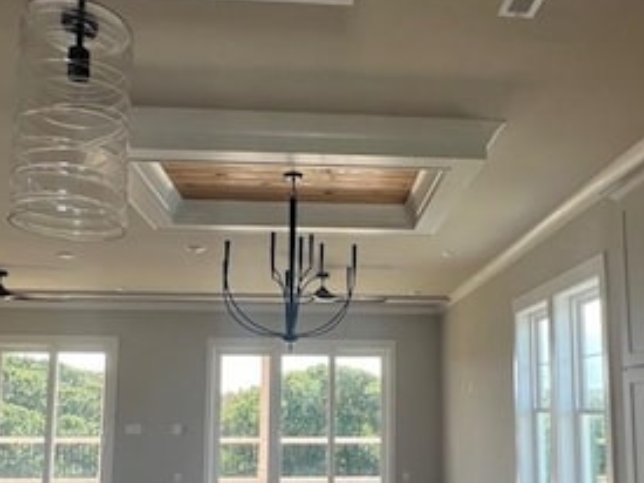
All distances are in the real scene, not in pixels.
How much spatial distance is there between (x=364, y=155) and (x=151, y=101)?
0.96 m

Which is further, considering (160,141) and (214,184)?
(214,184)

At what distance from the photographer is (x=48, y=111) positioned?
1386 mm

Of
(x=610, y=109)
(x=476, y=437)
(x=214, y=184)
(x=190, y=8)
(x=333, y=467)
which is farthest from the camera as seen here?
(x=333, y=467)

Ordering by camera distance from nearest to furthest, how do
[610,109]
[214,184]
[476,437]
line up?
[610,109]
[214,184]
[476,437]

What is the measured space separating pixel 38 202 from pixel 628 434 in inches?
87.1

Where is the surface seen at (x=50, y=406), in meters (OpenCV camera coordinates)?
(-3.33, 2.09, 8.15)

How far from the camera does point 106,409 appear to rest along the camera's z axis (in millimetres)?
8093

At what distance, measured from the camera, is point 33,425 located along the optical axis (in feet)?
26.6

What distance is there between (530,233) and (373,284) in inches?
94.0

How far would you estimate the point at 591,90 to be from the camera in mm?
2746

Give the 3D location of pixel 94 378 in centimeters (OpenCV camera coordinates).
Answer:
(-281, 176, 825)

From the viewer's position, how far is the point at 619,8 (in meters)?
2.21

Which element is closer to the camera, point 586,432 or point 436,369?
point 586,432

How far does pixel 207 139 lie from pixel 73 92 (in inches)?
67.8

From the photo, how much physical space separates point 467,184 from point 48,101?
2.63m

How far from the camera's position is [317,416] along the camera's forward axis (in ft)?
26.8

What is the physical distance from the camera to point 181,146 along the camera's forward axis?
3.09 metres

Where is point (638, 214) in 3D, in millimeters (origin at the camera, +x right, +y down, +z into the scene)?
(1221, -91, 2491)

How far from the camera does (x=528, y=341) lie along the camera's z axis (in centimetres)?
525

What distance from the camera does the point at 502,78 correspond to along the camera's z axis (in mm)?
2690

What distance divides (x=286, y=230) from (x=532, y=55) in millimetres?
2495

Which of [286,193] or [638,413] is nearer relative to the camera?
[638,413]
